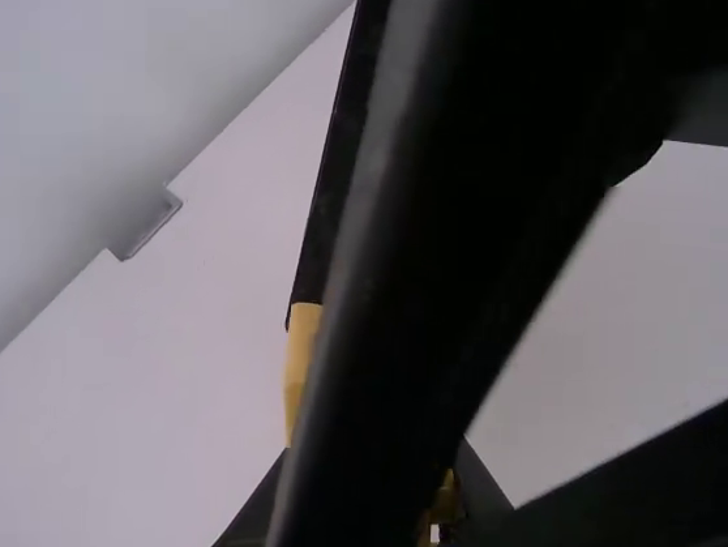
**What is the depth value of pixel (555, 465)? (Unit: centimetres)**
~24.4cm

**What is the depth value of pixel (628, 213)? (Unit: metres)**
~0.298m

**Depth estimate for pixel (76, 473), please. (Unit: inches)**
~12.4in

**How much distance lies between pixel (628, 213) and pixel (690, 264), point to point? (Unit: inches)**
~1.8in

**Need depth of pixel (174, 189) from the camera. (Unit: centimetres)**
~41.8cm

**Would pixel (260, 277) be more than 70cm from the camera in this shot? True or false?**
False

